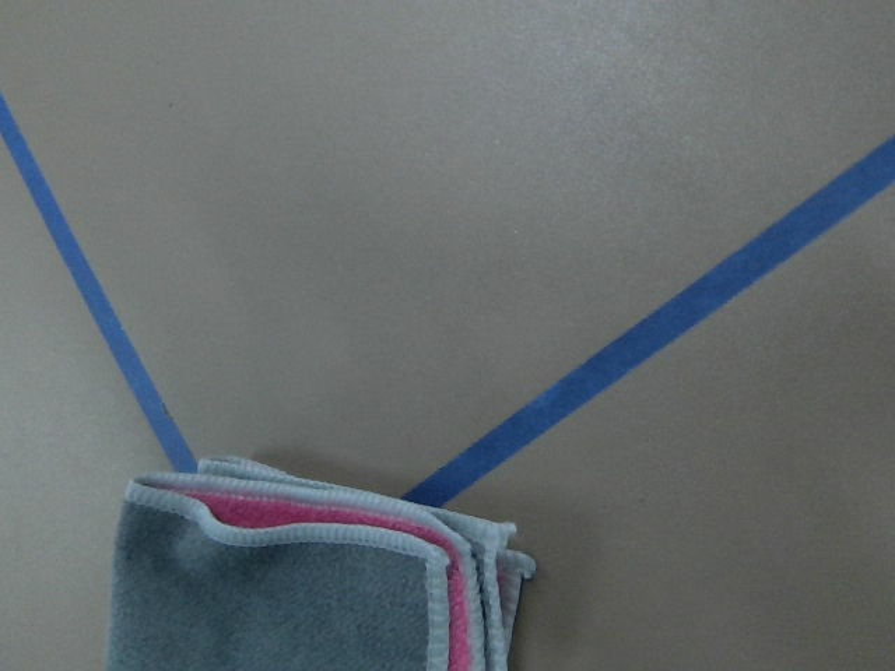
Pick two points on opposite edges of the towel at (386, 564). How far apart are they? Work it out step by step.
Physical size ≈ 13.2 cm
Edges: (115, 564), (533, 564)
Size in the image = 533 - 115 = 418 px
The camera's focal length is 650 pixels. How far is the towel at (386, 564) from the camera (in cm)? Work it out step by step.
Distance from the camera = focal length × physical size / size in the image = 650 × 13.2 / 418 = 20.5 cm
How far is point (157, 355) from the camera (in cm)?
25.2
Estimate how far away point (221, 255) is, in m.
0.245
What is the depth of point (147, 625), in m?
0.203
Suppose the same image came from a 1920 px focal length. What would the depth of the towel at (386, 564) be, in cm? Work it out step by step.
Distance from the camera = focal length × physical size / size in the image = 1920 × 13.2 / 418 = 60.6 cm
